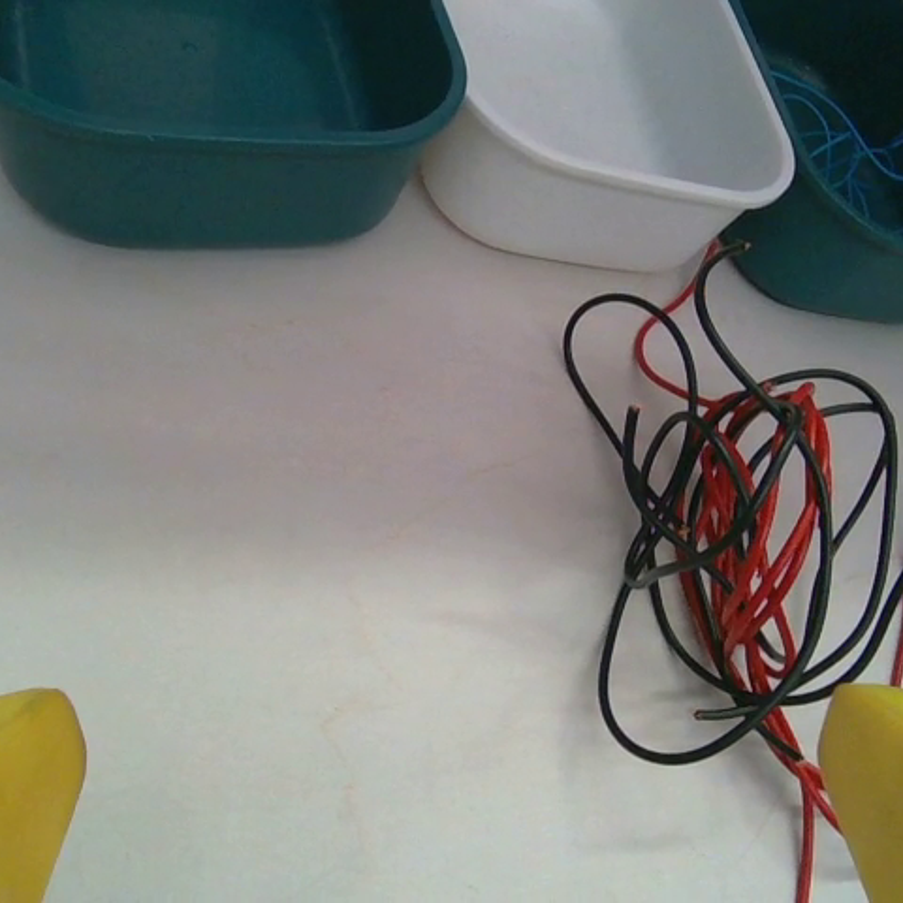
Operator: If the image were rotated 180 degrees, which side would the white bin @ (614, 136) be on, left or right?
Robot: left
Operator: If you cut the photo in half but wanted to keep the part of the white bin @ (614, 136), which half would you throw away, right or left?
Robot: left
